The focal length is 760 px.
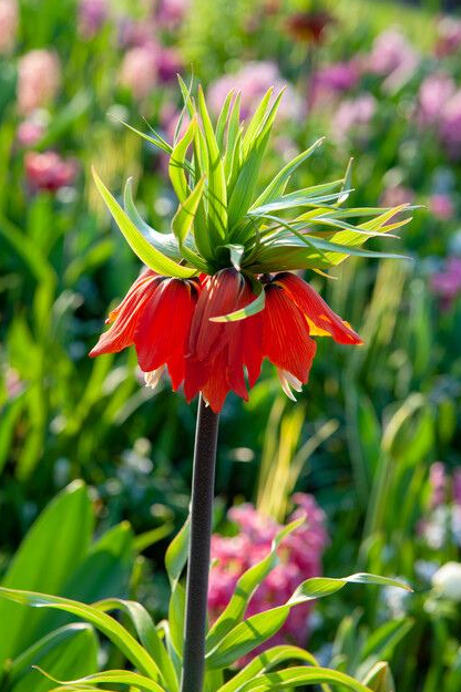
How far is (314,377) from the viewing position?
176cm

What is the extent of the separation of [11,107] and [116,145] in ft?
1.43

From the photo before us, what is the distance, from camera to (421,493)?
1295 millimetres

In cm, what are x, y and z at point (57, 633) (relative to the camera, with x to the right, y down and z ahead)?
(-16, 26, 69)

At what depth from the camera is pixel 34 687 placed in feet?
2.33

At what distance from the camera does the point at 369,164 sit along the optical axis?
114 inches

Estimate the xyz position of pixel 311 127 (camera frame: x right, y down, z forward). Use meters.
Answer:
(0.27, -0.73, 2.55)

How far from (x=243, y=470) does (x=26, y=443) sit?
423mm

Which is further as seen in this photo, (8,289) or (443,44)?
(443,44)

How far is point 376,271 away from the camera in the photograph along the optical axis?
237 cm

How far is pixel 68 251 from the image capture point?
184 centimetres

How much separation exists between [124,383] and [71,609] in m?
0.83

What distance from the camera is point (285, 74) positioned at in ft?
14.9

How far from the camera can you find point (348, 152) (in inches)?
97.8

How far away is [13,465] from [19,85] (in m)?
1.86

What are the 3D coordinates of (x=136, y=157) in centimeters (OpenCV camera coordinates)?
(-30, -61, 246)

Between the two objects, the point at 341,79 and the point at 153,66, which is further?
the point at 341,79

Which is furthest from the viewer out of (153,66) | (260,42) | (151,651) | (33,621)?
(260,42)

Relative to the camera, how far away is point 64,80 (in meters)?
3.31

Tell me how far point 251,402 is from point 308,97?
6.69 feet

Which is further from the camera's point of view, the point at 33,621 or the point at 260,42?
the point at 260,42

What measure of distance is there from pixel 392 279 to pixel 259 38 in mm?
3489

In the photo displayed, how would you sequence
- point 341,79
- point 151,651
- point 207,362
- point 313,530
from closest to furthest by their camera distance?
point 207,362 → point 151,651 → point 313,530 → point 341,79
